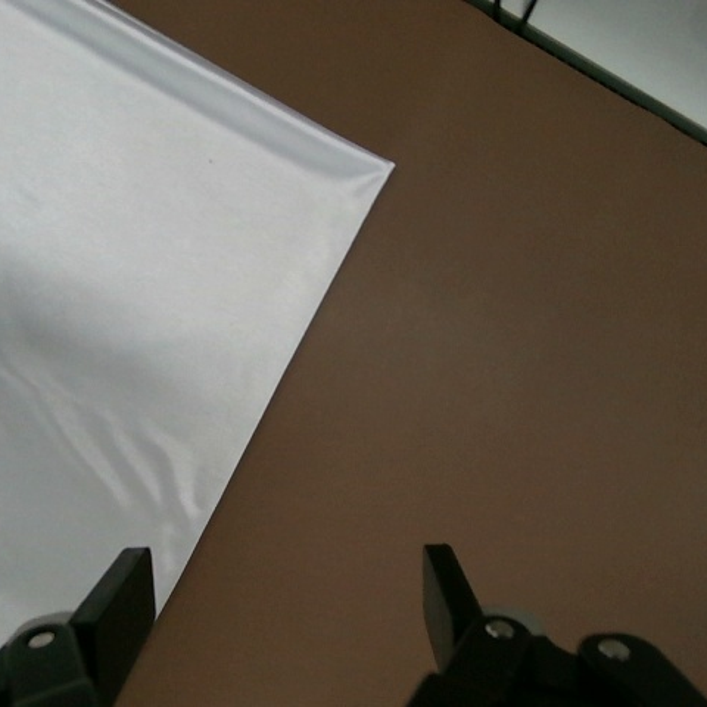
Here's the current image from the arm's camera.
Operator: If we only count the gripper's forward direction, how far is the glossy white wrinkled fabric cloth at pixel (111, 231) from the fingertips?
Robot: 14.7 inches
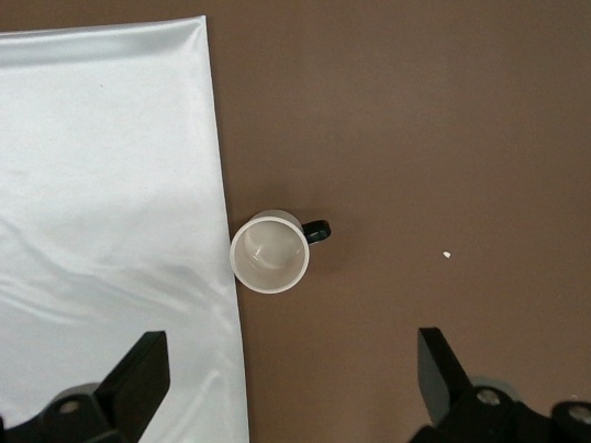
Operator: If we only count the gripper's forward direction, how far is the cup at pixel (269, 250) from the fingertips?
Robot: 16.4 inches
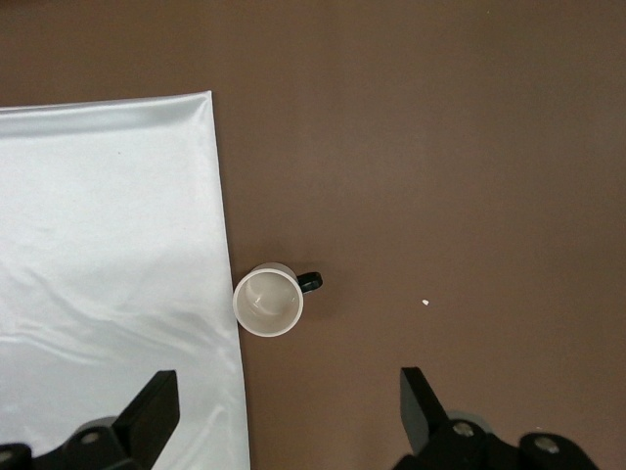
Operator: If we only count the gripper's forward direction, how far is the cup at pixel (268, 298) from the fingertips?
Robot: 16.5 inches
